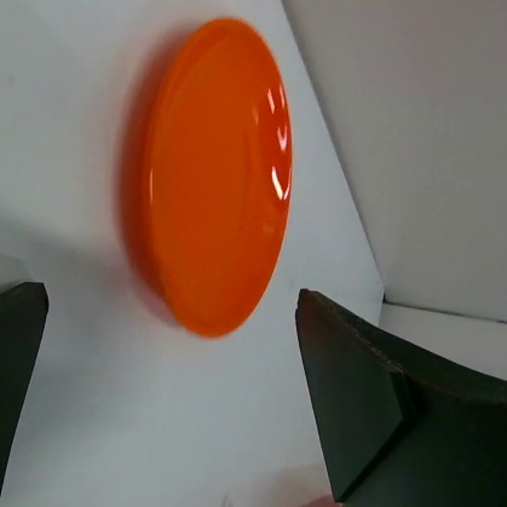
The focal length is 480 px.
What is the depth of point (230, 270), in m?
0.261
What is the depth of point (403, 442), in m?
0.075
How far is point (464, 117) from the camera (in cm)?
36.9
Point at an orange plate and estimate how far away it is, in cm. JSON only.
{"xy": [218, 149], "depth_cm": 23.4}
